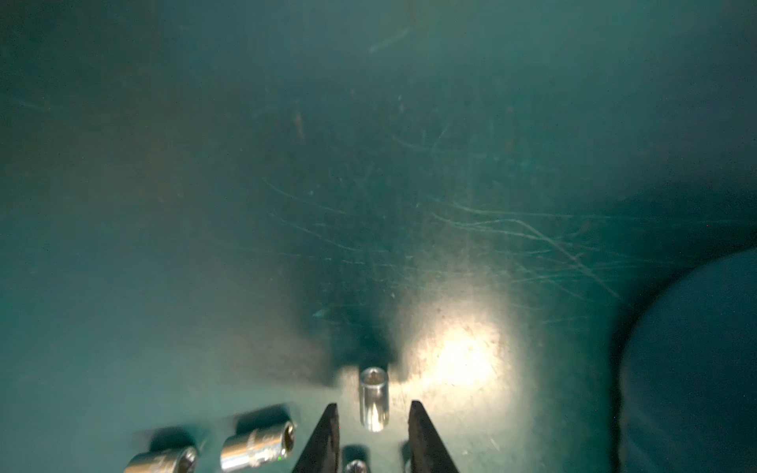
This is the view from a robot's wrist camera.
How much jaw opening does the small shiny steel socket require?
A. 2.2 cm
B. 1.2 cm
B.
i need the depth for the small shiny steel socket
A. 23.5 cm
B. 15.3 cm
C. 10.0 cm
C.
